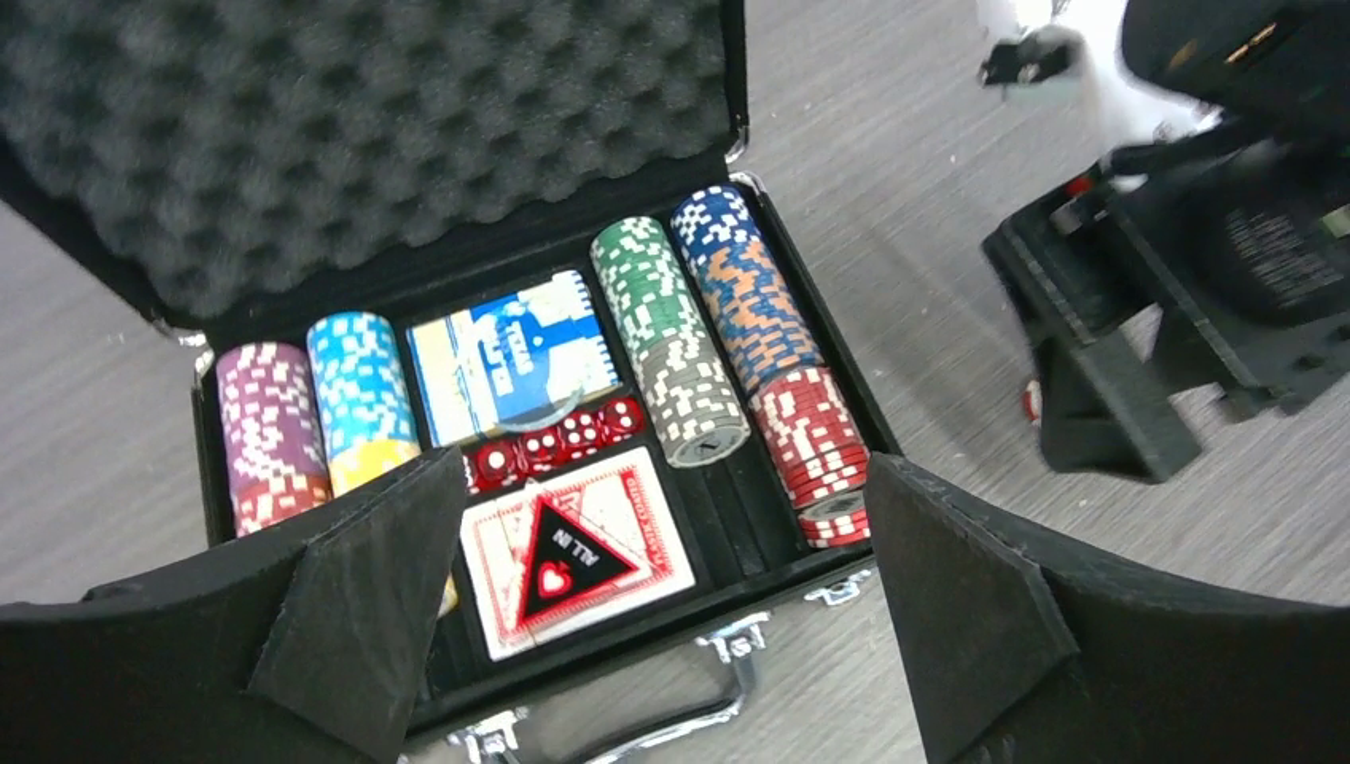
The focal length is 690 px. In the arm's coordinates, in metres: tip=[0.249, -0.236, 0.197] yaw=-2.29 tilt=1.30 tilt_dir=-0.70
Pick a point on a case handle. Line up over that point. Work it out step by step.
Case handle: pixel (737, 640)
Spot straight below the gripper: (684, 581)
Error right in the picture ≈ 0.022 m
Error up in the picture ≈ -0.023 m
Picture right, in the arm's axes = (cos(yaw), sin(yaw)) = (cos(-2.29), sin(-2.29)) = (-0.659, -0.752)
Picture up, in the arm's axes = (-sin(yaw), cos(yaw)) = (0.752, -0.659)
Move = error right · picture right + error up · picture up = 0.022 · (-0.659, -0.752) + (-0.023) · (0.752, -0.659) = (-0.032, -0.001) m
Target = tip + move = (0.249, -0.236) + (-0.032, -0.001) = (0.217, -0.237) m
Length of the move = √((-0.032)² + (-0.001)²) = 0.032 m
Lined up before moving (within 0.02 m)? 0.032 ≥ 0.02, so no
